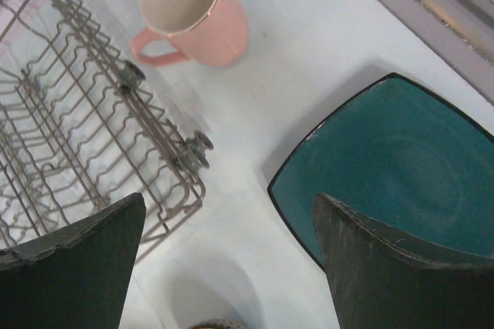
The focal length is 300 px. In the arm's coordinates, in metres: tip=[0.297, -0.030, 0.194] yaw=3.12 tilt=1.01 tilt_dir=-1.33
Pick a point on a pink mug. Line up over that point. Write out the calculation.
Pink mug: at (202, 25)
Going straight down, the gripper lands at: (290, 193)
Error right in the image ≈ -0.052 m
Error up in the image ≈ 0.142 m
Image right, in the arm's axes = (cos(yaw), sin(yaw)) = (cos(3.12), sin(3.12)) = (-1.000, 0.022)
Image up, in the arm's axes = (-sin(yaw), cos(yaw)) = (-0.022, -1.000)
Move = error right × image right + error up × image up = -0.052 × (-1.000, 0.022) + 0.142 × (-0.022, -1.000) = (0.049, -0.143) m
Goal = tip + move = (0.297, -0.030) + (0.049, -0.143) = (0.346, -0.173) m
Distance to move = √(0.049² + (-0.143)²) = 0.151 m
Lined up before the move (within 0.02 m)? 0.151 ≥ 0.02, so no
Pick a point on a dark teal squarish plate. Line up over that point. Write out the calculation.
Dark teal squarish plate: at (398, 155)
Going straight down, the gripper lands at: (290, 193)
Error right in the image ≈ 0.100 m
Error up in the image ≈ 0.034 m
Image right, in the arm's axes = (cos(yaw), sin(yaw)) = (cos(3.12), sin(3.12)) = (-1.000, 0.022)
Image up, in the arm's axes = (-sin(yaw), cos(yaw)) = (-0.022, -1.000)
Move = error right × image right + error up × image up = 0.100 × (-1.000, 0.022) + 0.034 × (-0.022, -1.000) = (-0.101, -0.032) m
Goal = tip + move = (0.297, -0.030) + (-0.101, -0.032) = (0.196, -0.062) m
Distance to move = √((-0.101)² + (-0.032)²) = 0.106 m
Lined up before the move (within 0.02 m)? 0.106 ≥ 0.02, so no
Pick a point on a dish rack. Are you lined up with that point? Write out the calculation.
Dish rack: at (59, 140)
Going straight down, the gripper lands at: (290, 193)
Error right in the image ≈ -0.349 m
Error up in the image ≈ 0.078 m
Image right, in the arm's axes = (cos(yaw), sin(yaw)) = (cos(3.12), sin(3.12)) = (-1.000, 0.022)
Image up, in the arm's axes = (-sin(yaw), cos(yaw)) = (-0.022, -1.000)
Move = error right × image right + error up × image up = -0.349 × (-1.000, 0.022) + 0.078 × (-0.022, -1.000) = (0.347, -0.086) m
Goal = tip + move = (0.297, -0.030) + (0.347, -0.086) = (0.644, -0.116) m
Distance to move = √(0.347² + (-0.086)²) = 0.357 m
Lined up (within 0.02 m)? 0.357 ≥ 0.02, so no
